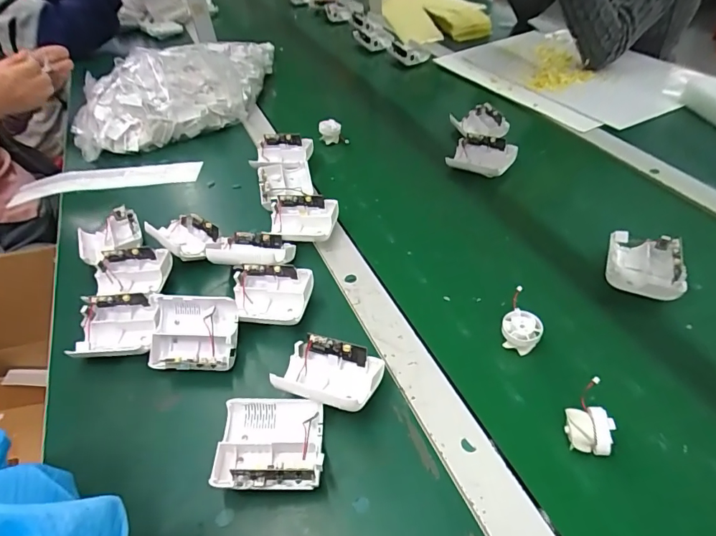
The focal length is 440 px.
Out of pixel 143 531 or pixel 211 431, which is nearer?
pixel 143 531

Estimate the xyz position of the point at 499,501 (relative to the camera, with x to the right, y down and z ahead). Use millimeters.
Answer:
(103, 171, 324)

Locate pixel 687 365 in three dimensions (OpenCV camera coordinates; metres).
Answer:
(0.297, 0.088, 0.400)

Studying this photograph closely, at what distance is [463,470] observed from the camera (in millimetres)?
340

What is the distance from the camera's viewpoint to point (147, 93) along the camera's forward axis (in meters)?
0.745

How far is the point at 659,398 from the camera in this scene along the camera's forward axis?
375 millimetres

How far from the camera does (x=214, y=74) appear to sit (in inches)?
29.84

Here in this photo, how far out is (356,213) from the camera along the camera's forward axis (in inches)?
23.79

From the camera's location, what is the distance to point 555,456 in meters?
0.349

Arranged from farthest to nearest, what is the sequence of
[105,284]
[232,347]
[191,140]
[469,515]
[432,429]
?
1. [191,140]
2. [105,284]
3. [232,347]
4. [432,429]
5. [469,515]

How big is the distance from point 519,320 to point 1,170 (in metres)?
0.917

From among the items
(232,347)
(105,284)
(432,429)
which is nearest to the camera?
(432,429)

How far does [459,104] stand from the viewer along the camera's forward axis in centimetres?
113.0

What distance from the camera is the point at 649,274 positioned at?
460mm

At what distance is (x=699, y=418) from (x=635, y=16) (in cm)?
73.3

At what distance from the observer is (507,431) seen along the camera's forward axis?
372mm

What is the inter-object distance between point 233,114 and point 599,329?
2.142 feet

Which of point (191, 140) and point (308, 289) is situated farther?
point (191, 140)

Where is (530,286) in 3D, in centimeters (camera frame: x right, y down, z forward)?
(18.3, 2.0, 47.0)

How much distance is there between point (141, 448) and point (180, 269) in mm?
212

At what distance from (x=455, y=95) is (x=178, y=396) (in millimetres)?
965

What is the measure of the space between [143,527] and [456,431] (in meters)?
0.249

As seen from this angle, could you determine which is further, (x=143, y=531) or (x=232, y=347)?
(x=232, y=347)
